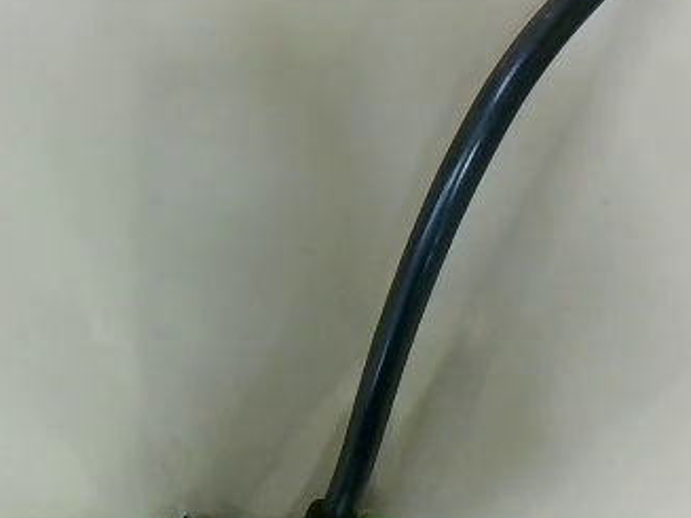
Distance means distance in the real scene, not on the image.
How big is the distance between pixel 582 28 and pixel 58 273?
110mm

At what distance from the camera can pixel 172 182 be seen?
0.138 meters

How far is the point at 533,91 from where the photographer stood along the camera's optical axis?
5.44 inches

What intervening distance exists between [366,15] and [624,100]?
0.168 feet

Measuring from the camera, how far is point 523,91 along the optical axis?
13.3cm

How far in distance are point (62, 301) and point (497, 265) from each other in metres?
0.084

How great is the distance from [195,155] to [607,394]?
0.096m

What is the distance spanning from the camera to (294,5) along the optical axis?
13.2 cm

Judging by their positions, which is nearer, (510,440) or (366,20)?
(366,20)

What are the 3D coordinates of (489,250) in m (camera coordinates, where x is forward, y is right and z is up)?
(0.144, 0.027, 0.002)

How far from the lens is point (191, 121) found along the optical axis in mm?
135

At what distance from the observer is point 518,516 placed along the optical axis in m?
0.158

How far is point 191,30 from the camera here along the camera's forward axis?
0.432 ft

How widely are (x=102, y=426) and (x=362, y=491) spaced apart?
0.178 ft

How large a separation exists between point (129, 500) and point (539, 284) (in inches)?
3.75

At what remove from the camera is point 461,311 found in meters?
0.147

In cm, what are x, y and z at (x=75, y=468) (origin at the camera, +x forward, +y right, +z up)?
(14.9, -5.6, -4.3)

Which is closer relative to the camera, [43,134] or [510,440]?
[43,134]

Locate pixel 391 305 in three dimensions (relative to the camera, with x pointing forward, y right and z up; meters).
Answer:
(0.138, 0.008, -0.008)

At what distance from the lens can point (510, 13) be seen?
13.5cm

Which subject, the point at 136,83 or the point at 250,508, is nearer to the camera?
the point at 136,83
